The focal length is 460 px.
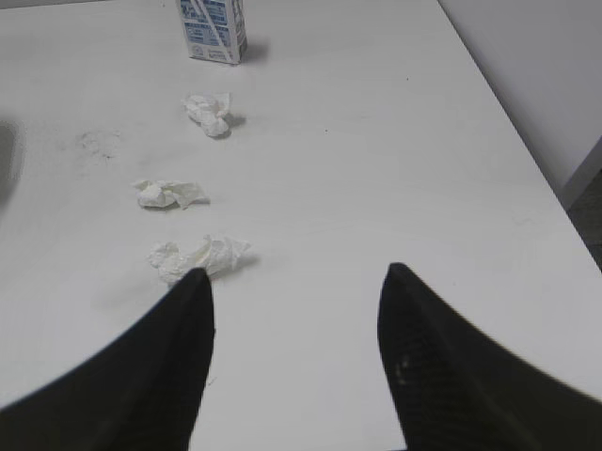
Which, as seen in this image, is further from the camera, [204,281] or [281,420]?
[281,420]

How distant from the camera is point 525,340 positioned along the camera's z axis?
34.2 centimetres

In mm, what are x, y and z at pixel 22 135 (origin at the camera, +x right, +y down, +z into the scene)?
(-297, -77, 492)

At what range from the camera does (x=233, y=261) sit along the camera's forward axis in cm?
38.5

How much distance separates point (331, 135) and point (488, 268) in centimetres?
19.9

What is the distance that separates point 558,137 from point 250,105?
316 millimetres

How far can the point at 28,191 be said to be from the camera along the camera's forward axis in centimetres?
44.5

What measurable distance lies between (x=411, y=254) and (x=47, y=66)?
1.592ft

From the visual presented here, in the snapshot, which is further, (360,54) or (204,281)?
(360,54)

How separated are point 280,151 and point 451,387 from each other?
0.404 meters

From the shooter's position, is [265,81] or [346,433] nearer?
[346,433]

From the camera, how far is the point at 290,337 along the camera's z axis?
1.148ft

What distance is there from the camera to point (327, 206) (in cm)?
42.2

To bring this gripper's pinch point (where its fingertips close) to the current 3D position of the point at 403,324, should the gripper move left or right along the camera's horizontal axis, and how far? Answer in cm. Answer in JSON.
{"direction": "right", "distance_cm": 2.3}

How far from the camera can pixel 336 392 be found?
32.5 centimetres

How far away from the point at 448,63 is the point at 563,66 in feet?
0.423

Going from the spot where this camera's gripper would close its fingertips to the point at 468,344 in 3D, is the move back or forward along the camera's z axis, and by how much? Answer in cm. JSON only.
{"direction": "back", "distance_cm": 4.0}

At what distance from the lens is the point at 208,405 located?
324 millimetres

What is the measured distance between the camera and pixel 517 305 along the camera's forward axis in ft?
1.174

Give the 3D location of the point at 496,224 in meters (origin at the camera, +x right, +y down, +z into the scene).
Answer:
(0.168, 0.014, 0.404)

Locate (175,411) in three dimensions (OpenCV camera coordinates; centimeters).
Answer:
(-2.4, 3.8, 8.8)

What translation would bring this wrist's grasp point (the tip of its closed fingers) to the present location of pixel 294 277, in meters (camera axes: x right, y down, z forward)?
(-0.006, 0.032, 0.259)

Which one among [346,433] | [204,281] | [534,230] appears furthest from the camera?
[534,230]

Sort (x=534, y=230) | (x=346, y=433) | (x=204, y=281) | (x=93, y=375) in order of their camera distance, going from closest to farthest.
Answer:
(x=93, y=375) → (x=204, y=281) → (x=346, y=433) → (x=534, y=230)

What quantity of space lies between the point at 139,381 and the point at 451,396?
0.049 metres

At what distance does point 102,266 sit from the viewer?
1.292 feet

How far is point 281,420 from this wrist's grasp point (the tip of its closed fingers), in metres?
0.229
